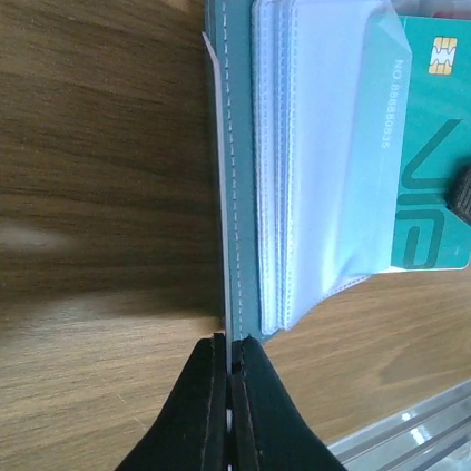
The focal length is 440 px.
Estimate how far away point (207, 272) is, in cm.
12.9
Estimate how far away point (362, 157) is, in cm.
13.2
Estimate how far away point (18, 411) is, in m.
0.11
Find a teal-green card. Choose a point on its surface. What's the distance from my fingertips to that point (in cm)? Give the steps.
Where the fingertips would meet: pixel (230, 365), depth ≈ 9.5 cm
Teal-green card: pixel (462, 64), depth ≈ 13.6 cm
Ahead = object depth − fingertip depth = 13.6 − 9.5 = 4.1 cm
Right of the fingertips ≈ 7.3 cm
Down from the fingertips ≈ -7.9 cm
Distance = √(ahead² + right² + down²) = √(4.1² + 7.3² + (-7.9)²) = 11.5 cm
